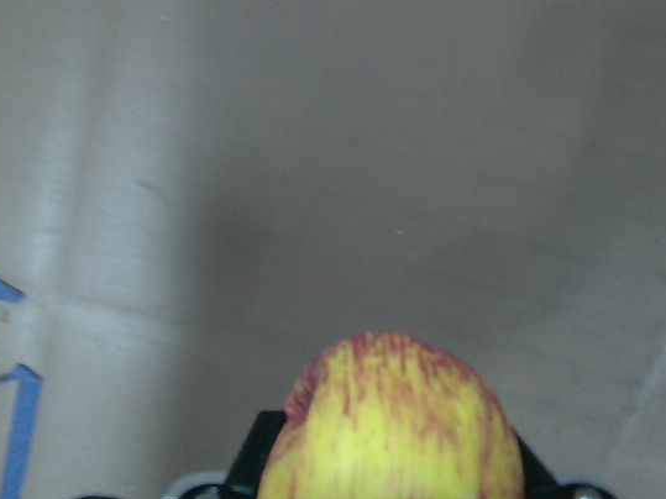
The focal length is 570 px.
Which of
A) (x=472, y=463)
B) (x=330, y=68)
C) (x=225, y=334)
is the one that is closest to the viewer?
(x=472, y=463)

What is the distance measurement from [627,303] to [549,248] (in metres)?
0.037

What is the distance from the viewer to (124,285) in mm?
225

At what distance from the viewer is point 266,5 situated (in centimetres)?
20.2

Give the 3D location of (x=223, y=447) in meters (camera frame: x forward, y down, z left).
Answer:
(0.237, 0.083, 0.046)

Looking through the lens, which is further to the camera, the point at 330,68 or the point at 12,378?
the point at 12,378

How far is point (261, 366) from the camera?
0.229 metres

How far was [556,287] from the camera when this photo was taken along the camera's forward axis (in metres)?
0.217

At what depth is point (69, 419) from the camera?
23.7 cm

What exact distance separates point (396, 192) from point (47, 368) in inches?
6.25

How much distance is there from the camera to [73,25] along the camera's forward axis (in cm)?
20.6

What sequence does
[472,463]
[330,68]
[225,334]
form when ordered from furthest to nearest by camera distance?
[225,334]
[330,68]
[472,463]

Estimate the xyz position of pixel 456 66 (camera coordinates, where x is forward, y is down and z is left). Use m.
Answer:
(0.203, -0.064, -0.043)

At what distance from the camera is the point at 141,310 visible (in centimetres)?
22.7

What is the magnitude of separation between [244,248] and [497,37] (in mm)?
118

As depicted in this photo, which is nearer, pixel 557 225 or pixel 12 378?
pixel 557 225

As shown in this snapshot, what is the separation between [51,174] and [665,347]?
244 mm

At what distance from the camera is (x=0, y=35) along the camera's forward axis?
0.208 metres

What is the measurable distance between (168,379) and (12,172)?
101 mm

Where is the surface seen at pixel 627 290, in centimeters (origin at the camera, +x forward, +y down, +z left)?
(21.7, 1.6, -11.0)

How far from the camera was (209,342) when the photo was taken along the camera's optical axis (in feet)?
0.747

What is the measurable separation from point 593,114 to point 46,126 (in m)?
0.200

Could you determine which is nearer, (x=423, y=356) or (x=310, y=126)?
(x=423, y=356)
